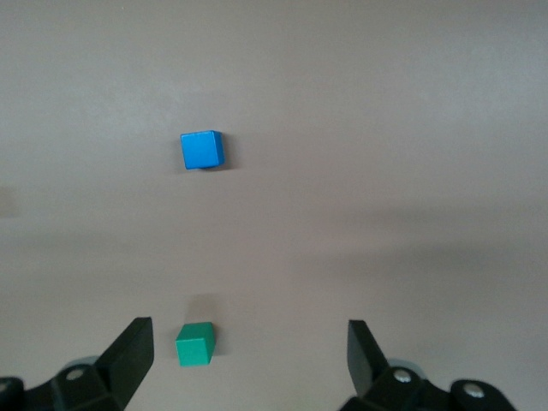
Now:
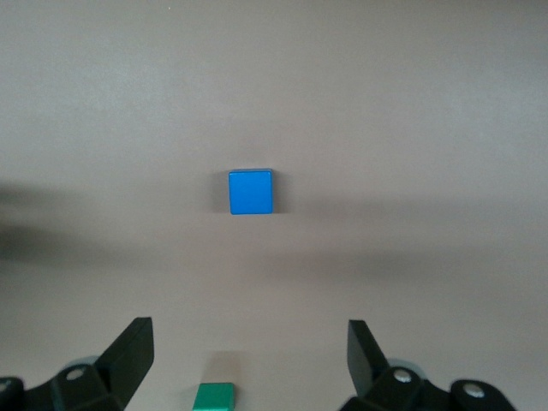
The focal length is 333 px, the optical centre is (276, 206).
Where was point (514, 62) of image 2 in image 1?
[414, 18]
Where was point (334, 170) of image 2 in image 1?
[272, 128]
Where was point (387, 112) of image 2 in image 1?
[311, 73]
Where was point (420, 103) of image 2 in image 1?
[338, 62]
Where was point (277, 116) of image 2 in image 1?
[219, 87]
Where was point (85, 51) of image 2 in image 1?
[60, 52]
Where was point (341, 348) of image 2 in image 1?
[300, 285]
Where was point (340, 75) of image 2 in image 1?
[267, 47]
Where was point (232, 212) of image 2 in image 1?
[187, 167]
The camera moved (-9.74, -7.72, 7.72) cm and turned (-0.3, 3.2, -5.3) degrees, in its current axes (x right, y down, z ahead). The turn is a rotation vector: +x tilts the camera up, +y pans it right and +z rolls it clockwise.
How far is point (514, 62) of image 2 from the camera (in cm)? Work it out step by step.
In image 1: (414, 18)
Lens distortion: small
With the camera's turn undone = (414, 18) rotated by (0.3, -3.2, 5.3) degrees = (409, 32)
Disparity in x = 409 - 514 = -105 px
Pixels from centre = 409 - 276 = 133 px
Depth = (focal length · move right - pixels from centre · move ahead) / disparity = (333 · (-9.74) - 133 · 7.72) / (-105) = (-3243.42 - 1026.76) / (-105) = -4270.18 / (-105) = 40.7 cm
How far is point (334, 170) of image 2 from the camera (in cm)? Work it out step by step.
In image 1: (272, 128)
Lens distortion: small
With the camera's turn undone = (272, 128) rotated by (0.3, -3.2, 5.3) degrees = (261, 125)
Disparity in x = 261 - 334 = -73 px
Pixels from centre = 261 - 276 = -15 px
Depth = (focal length · move right - pixels from centre · move ahead) / disparity = (333 · (-9.74) - (-15) · 7.72) / (-73) = (-3243.42 - (-115.8)) / (-73) = -3127.62 / (-73) = 42.8 cm
